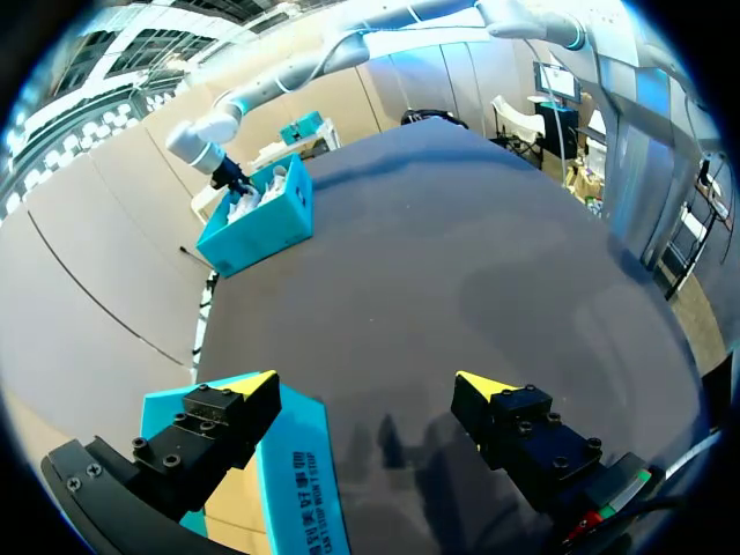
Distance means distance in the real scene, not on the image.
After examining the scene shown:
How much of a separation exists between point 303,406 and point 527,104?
2.985m

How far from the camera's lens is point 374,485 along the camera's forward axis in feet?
0.756

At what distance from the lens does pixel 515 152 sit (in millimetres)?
1846

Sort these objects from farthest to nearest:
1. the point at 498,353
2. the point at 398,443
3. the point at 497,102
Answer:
the point at 497,102 → the point at 498,353 → the point at 398,443

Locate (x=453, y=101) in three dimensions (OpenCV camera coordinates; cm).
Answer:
(81.4, -172.6, 173.4)

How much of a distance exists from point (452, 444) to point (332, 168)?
92.4cm

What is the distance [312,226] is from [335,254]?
16.3 cm

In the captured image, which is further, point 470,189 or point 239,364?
point 470,189

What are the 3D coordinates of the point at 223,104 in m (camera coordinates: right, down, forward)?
(-0.377, -0.469, 0.428)

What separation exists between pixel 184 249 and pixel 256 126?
4.818 feet

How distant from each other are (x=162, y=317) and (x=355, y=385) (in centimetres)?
176.0

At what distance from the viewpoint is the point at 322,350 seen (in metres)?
0.385

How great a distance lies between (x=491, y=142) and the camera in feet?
2.141

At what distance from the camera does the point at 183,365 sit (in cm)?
132.4

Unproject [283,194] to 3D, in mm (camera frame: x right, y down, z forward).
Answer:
(-187, -199, 501)

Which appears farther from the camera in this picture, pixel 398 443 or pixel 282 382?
pixel 282 382

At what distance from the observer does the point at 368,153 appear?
860 millimetres

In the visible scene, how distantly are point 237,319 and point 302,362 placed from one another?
0.758 feet

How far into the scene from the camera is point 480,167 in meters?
0.571

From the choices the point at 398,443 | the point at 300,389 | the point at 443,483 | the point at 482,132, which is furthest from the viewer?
the point at 482,132

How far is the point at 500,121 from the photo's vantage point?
151.8cm

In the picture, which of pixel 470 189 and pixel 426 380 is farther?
pixel 470 189

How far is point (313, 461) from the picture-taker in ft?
0.747
